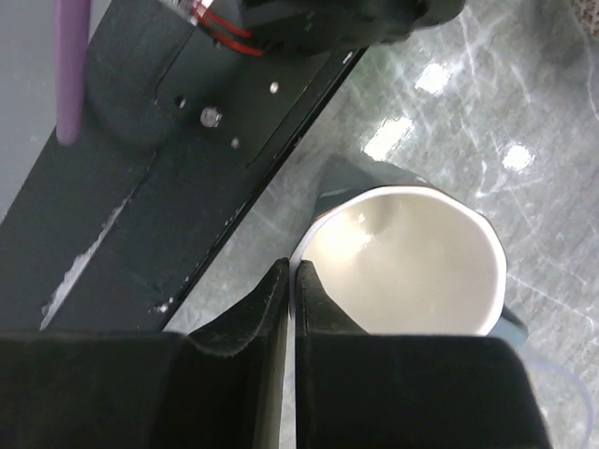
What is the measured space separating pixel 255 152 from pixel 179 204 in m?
0.060

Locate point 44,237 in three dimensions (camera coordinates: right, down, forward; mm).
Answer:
(-172, 10, 239)

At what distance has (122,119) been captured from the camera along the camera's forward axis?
222 mm

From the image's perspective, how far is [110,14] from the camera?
0.206 metres

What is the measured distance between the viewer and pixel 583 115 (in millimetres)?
237

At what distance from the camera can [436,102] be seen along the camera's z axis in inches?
9.10

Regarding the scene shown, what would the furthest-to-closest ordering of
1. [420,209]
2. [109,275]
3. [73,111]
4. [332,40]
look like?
[109,275] → [73,111] → [420,209] → [332,40]

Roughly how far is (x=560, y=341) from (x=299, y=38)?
0.293 metres

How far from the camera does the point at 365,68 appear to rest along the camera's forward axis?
0.736ft

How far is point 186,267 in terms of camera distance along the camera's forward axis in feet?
0.824

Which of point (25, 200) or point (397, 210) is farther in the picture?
point (25, 200)

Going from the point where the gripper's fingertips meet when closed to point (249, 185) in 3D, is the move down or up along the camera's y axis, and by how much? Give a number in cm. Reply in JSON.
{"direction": "up", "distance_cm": 4.2}

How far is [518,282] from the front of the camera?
267 mm

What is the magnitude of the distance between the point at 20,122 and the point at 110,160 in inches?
2.22

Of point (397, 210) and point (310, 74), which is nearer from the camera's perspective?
point (397, 210)

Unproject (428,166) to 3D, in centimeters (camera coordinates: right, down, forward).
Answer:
(8.0, -3.6, 24.1)

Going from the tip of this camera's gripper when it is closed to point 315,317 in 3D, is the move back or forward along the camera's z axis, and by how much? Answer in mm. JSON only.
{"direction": "back", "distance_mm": 63}

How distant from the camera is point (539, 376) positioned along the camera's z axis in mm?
289

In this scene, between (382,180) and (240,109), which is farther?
(382,180)

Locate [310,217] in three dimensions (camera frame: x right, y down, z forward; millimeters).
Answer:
(2, -3, 247)

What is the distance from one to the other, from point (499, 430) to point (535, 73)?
0.263 metres

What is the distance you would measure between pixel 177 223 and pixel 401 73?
0.172m

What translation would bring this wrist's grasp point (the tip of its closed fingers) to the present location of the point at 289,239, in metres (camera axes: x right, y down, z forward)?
(-0.006, -0.007, 0.102)

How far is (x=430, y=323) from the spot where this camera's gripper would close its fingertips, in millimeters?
67

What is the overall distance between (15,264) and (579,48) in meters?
0.389

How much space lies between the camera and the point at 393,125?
0.767 ft

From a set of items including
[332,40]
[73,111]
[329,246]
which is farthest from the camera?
[73,111]
